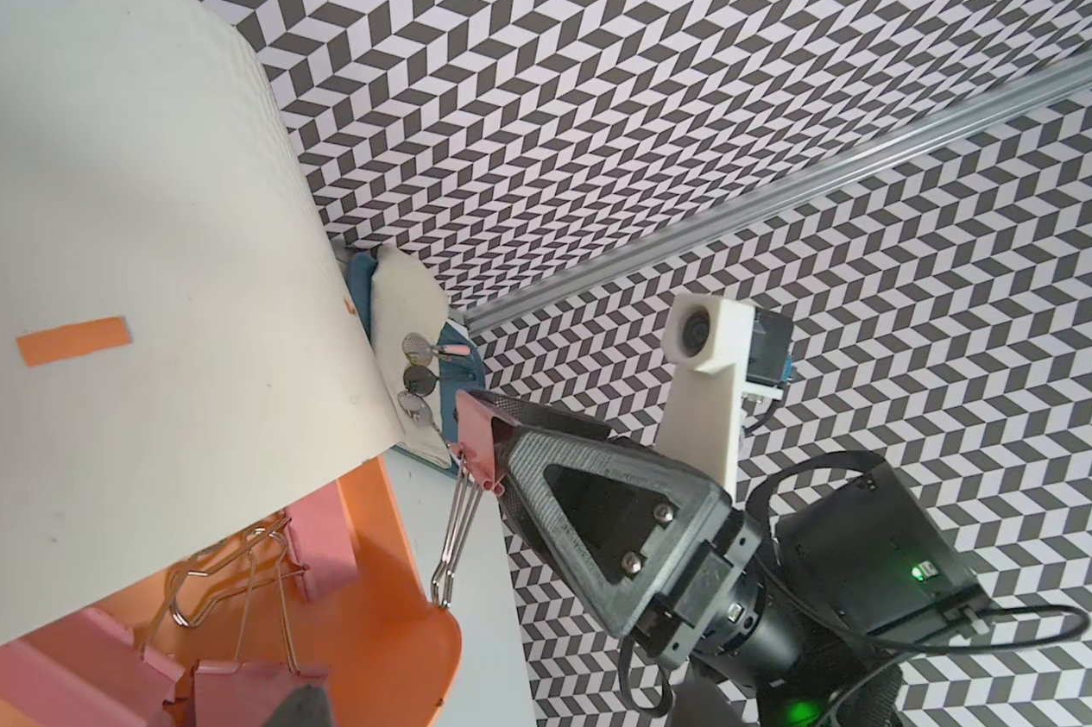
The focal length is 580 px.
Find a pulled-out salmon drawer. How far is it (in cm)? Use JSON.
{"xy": [404, 661], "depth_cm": 25.8}
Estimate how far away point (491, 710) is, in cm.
70.1
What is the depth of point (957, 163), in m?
0.703
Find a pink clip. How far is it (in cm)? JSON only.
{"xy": [318, 531], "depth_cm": 26.4}
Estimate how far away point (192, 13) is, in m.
0.197
